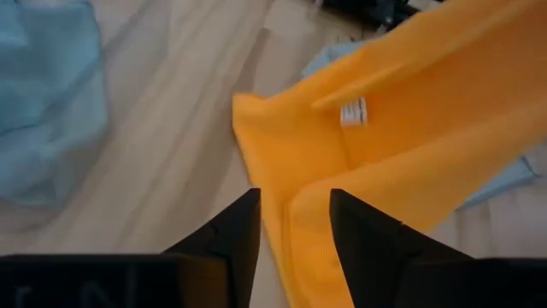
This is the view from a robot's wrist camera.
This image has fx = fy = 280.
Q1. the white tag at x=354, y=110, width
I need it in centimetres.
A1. 2.2 centimetres

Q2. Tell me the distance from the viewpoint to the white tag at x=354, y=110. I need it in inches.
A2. 9.5 inches

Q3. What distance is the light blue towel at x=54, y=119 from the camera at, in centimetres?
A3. 20.2 centimetres

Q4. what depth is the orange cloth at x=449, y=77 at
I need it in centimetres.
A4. 19.1 centimetres

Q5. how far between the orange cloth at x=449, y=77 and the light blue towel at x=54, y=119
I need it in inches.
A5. 11.2 inches

